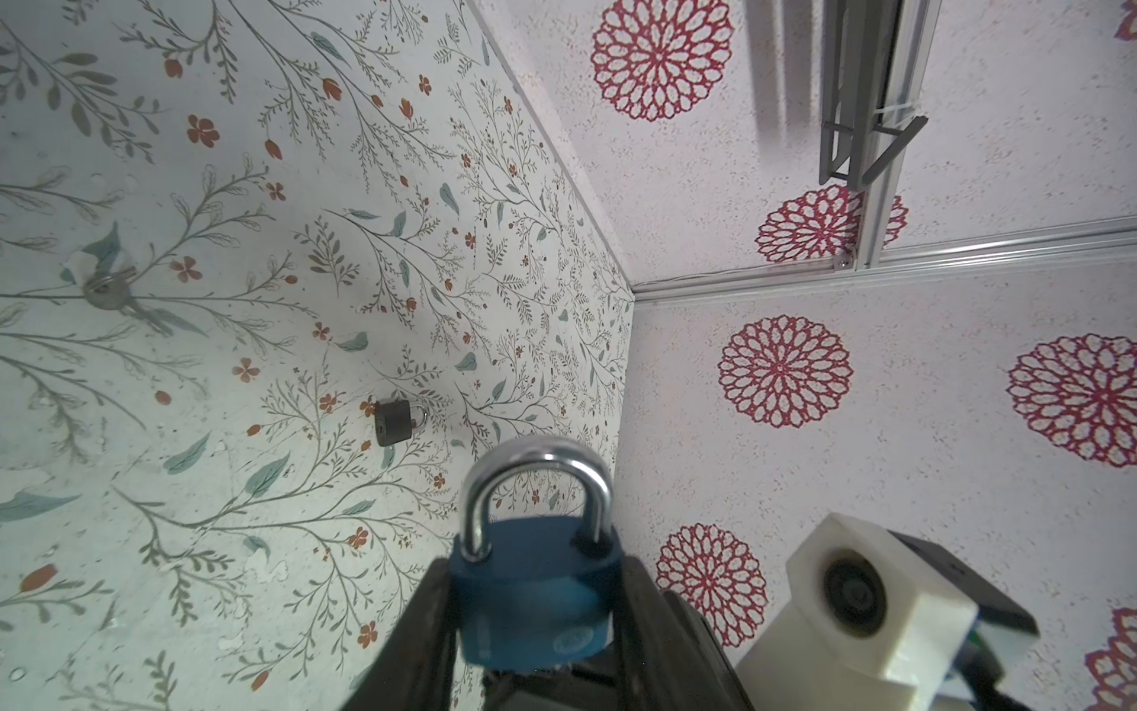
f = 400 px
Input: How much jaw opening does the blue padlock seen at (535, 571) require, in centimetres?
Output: Approx. 3.7 cm
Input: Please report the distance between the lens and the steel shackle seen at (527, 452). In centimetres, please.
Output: Approx. 7.9 cm
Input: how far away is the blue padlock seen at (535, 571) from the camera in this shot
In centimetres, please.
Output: Approx. 8.2 cm
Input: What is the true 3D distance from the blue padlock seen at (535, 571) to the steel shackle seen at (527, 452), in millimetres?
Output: Approx. 24 mm
